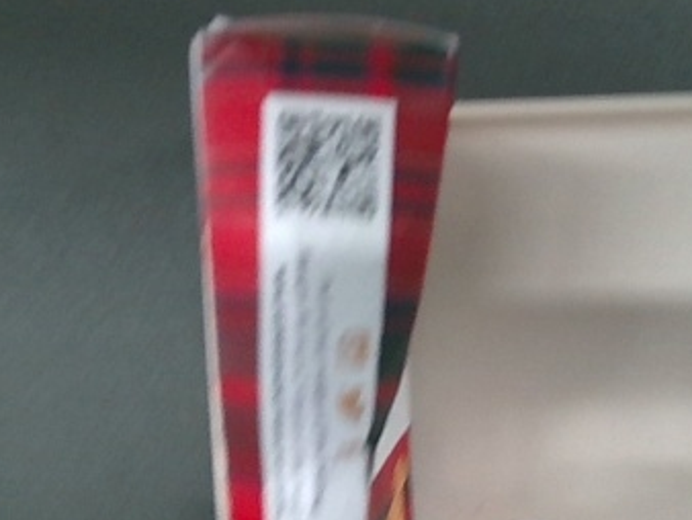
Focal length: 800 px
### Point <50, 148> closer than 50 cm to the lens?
yes

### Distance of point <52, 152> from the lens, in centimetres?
around 23.5 cm

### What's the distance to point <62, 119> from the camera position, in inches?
around 9.2 in

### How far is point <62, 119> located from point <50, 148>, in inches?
around 0.4 in

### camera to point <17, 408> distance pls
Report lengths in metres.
around 0.236 m

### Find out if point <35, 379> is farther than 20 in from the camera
no

